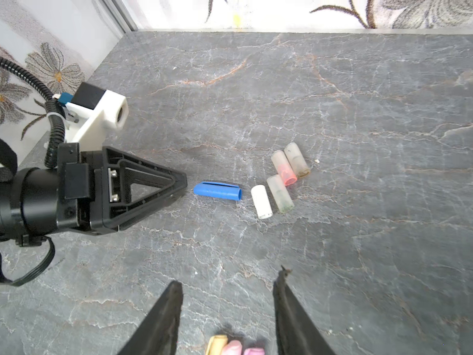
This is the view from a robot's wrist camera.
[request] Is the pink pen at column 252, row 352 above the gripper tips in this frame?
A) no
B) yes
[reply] A) no
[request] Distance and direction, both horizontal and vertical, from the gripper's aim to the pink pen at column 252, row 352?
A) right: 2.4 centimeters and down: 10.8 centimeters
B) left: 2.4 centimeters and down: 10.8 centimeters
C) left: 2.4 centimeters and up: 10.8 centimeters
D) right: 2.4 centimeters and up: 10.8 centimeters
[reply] A) right: 2.4 centimeters and down: 10.8 centimeters
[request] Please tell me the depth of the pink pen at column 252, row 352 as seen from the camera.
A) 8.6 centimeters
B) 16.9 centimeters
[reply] B) 16.9 centimeters
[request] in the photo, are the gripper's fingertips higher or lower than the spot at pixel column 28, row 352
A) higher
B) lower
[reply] A) higher
